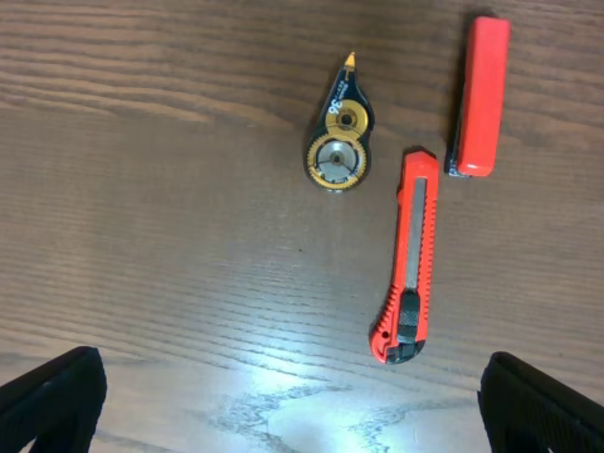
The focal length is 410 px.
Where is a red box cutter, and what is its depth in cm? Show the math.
Position in the image: (400, 329)
Edges: (393, 363), (432, 156)
Apparent size = √((432 − 393)² + (363 − 156)²) = 211 px
True size ≈ 14.6 cm
Depth = focal length × true size / apparent size = 410 × 14.6 / 211 = 28.4 cm
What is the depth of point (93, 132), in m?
0.310
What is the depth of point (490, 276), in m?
0.288
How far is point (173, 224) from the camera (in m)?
0.306
